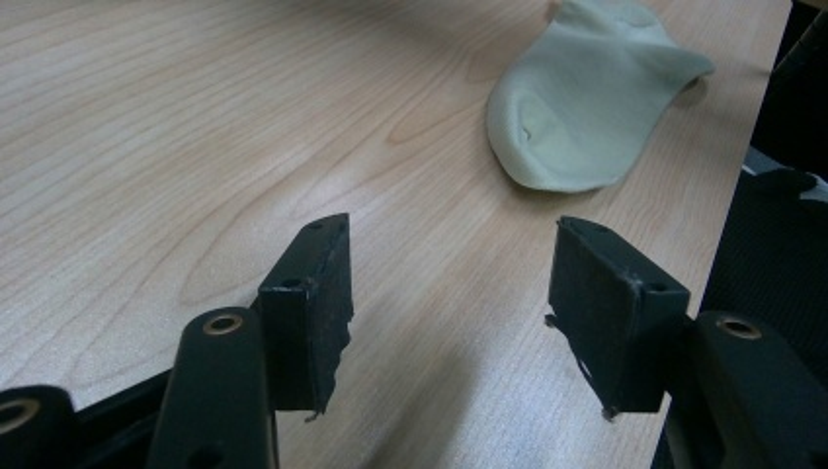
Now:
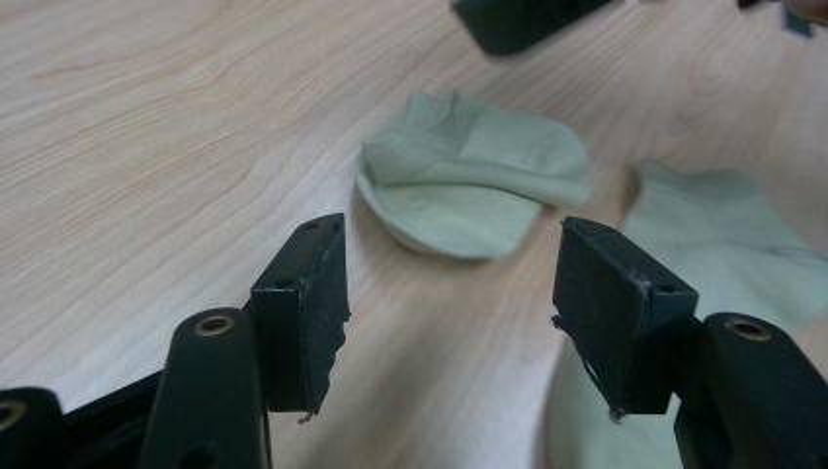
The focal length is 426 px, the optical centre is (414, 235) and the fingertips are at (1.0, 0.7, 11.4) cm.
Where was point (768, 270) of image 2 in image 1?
[657, 53]
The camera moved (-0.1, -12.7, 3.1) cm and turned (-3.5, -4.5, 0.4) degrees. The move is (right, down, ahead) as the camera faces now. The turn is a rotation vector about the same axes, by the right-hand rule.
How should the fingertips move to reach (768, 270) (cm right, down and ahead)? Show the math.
Match in image 1: (657, 53)
Lens distortion: small
Corrected for the turn = (657, 53) rotated by (3.5, 4.5, -0.4) degrees = (710, 9)
Disparity in y = 9 - 270 = -261 px
Pixels from centre = 9 - 235 = -226 px
Depth = (focal length × move down - pixels from centre × move ahead) / disparity = (426 × (-12.7) - (-226) × 3.1) / (-261) = (-5410.2 - (-700.6)) / (-261) = -4709.6 / (-261) = 18.0 cm
Right of the camera ≈ 15.2 cm
Down from the camera ≈ 1.5 cm
Offset = (right, down, depth) - fingertips = (15.2, 1.5, 18.0) - (1.0, 0.7, 11.4) = (14.2, 0.8, 6.6) cm
Would closing now pinch that exact spot? no
